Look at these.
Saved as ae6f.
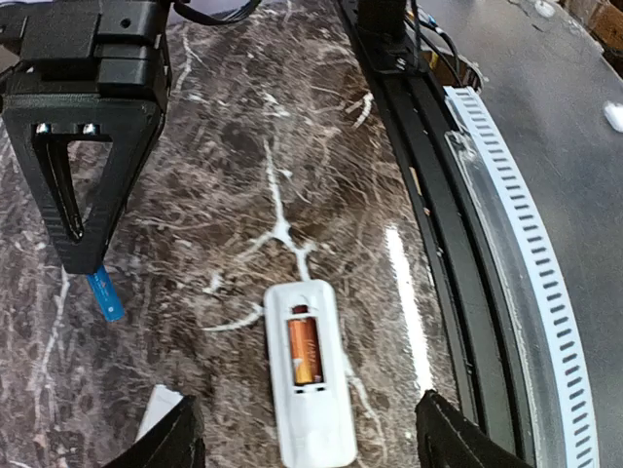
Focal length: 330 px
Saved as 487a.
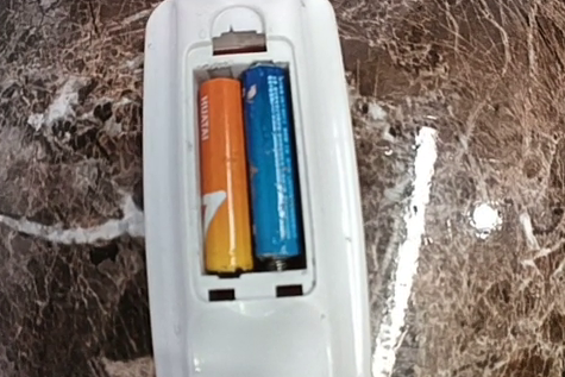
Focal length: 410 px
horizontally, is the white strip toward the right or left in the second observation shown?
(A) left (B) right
B
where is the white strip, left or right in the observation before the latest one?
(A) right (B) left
A
